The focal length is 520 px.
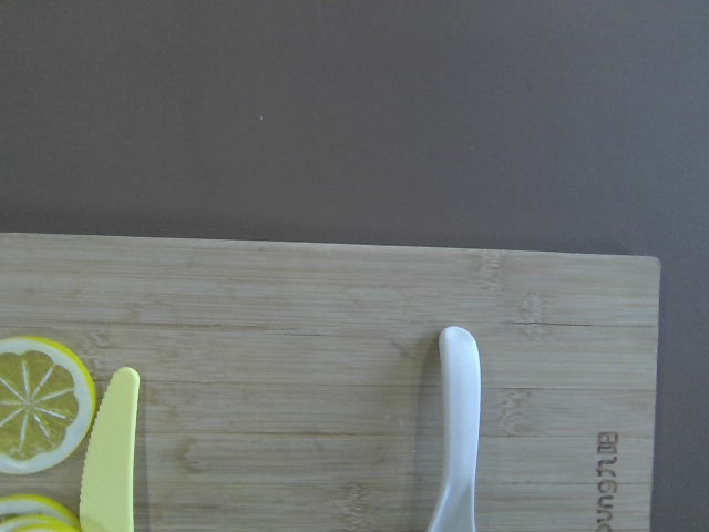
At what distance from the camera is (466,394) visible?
21.9 centimetres

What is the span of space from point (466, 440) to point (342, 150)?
0.466 feet

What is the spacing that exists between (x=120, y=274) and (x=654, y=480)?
27.2cm

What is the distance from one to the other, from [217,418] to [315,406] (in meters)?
0.043

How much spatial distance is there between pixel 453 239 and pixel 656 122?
0.391ft

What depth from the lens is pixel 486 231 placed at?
0.819ft

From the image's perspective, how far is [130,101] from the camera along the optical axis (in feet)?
0.771

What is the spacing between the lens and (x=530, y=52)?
0.251m

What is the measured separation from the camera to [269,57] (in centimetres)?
24.1

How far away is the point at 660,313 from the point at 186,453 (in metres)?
0.235

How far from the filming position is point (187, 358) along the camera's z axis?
0.734 ft

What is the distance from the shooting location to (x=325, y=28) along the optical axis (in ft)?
0.797

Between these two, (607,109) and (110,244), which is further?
(607,109)

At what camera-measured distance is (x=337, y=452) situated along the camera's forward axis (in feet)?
0.755

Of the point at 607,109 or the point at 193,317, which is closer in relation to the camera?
the point at 193,317

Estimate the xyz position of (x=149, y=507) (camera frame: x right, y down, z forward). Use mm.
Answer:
(-89, 103, 223)

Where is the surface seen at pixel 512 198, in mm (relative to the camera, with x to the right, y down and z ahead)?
(76, -34, 251)

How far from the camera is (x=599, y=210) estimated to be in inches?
10.03

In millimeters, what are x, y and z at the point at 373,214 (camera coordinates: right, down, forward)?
(9, -26, 245)
